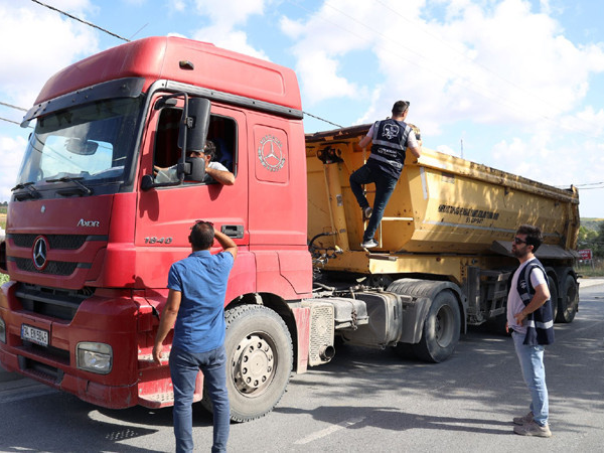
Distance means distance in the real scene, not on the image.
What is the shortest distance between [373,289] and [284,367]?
2.29 metres

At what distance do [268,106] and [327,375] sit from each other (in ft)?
10.9

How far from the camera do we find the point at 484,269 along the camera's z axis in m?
8.72

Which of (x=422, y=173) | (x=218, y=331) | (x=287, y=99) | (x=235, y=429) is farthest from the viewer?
(x=422, y=173)

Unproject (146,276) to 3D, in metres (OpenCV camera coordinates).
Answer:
(-1.16, 0.37, 3.88)

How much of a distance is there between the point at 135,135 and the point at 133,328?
1.44 metres

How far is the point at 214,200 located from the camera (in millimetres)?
4393

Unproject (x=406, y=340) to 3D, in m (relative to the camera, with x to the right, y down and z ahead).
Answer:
(1.31, 1.43, 6.62)

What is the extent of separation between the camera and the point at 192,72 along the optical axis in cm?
436

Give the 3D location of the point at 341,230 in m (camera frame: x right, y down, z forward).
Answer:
(0.52, 0.05, 6.95)

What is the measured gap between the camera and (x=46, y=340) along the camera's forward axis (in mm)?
4126

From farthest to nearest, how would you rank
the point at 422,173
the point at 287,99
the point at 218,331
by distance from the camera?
the point at 422,173
the point at 287,99
the point at 218,331

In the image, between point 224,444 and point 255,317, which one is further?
point 255,317

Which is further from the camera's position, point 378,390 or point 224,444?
point 378,390

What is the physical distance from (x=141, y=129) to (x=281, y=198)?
4.99 feet

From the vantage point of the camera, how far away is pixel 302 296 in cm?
512

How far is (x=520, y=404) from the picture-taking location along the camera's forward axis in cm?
524

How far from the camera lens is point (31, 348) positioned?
4.41 metres

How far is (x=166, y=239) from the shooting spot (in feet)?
13.3

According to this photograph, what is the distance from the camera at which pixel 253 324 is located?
175 inches

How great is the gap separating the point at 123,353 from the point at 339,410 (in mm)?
2230

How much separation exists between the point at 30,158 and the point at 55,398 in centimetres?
233
